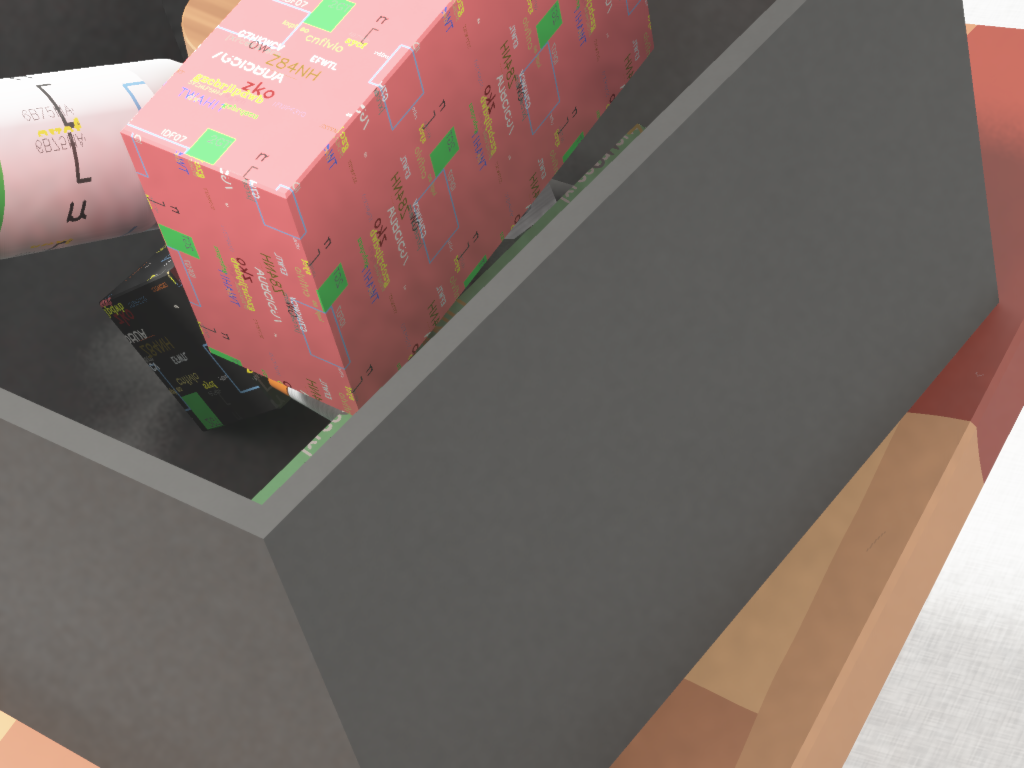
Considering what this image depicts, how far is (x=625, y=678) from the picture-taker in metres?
0.68

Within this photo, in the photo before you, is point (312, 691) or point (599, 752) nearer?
point (312, 691)

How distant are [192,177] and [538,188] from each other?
5.29 inches

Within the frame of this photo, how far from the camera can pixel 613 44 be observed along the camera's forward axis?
29.11 inches

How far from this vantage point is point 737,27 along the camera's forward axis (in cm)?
77.9

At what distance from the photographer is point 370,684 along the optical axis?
1.926ft

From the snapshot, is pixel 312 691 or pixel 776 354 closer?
pixel 312 691

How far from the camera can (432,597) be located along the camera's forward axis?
0.60 meters

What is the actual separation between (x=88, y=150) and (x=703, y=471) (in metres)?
0.25

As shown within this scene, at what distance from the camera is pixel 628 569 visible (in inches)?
26.17

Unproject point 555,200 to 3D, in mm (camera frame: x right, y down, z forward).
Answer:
(16, -66, 856)

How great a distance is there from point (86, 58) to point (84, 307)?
0.12 meters

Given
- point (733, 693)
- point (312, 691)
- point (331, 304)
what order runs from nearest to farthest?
point (312, 691)
point (331, 304)
point (733, 693)

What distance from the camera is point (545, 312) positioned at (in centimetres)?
59.9

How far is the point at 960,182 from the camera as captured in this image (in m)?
0.75

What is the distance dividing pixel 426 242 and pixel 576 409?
8.9 cm

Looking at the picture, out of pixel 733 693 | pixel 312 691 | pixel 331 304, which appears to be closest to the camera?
pixel 312 691

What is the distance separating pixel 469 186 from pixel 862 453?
159mm

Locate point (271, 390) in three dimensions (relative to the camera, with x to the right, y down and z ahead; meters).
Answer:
(-0.080, 0.002, 0.786)

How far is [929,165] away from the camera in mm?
732

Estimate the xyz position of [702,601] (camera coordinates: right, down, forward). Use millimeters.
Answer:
(56, 64, 702)

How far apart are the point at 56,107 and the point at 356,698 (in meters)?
0.29
